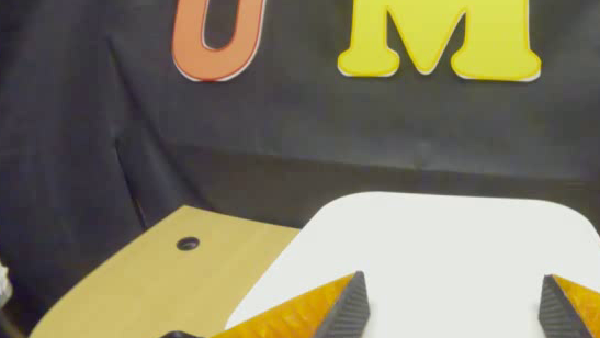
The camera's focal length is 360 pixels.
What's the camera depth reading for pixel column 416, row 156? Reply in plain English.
The depth is 58.1cm.
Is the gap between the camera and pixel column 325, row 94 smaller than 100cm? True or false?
True
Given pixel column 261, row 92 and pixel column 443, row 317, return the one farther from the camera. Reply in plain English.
Pixel column 261, row 92 is the farther one.
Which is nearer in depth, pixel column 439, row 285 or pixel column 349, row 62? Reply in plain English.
It looks like pixel column 439, row 285 is nearer.
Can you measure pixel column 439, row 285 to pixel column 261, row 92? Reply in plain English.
About 60.0cm apart.
